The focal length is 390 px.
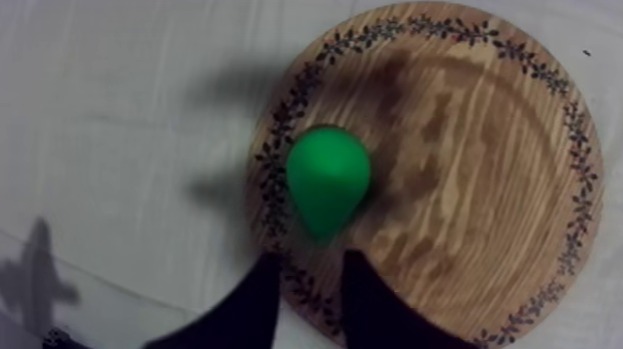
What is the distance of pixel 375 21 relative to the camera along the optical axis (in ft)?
0.972

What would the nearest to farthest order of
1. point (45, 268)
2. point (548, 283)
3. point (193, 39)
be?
point (548, 283), point (193, 39), point (45, 268)

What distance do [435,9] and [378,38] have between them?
55 mm

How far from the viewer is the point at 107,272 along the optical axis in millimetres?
357

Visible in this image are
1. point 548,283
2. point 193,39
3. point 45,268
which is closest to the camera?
point 548,283

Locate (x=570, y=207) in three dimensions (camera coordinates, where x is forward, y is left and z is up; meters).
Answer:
(0.276, -0.219, -0.028)

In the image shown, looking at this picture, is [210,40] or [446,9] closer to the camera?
[446,9]

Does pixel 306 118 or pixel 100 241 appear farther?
pixel 100 241

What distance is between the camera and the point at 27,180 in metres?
0.373

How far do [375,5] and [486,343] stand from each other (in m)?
0.306

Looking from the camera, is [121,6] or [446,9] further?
[121,6]

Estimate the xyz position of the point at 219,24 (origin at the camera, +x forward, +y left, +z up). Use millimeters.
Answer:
(323, 83, 134)

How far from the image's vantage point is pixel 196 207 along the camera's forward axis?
1.100ft

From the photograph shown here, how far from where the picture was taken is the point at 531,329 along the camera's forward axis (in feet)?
0.922

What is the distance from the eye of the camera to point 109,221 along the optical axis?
35.3 cm

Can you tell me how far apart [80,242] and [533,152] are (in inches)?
17.73

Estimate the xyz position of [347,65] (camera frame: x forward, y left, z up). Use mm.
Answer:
(303, -29, 87)

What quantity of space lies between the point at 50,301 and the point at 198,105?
310mm

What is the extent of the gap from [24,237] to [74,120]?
17.0 centimetres

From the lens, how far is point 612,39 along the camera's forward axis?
0.269 m

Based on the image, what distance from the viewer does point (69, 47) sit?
0.353 m

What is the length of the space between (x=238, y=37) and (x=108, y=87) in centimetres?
14.6

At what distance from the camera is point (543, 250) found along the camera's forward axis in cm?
28.3
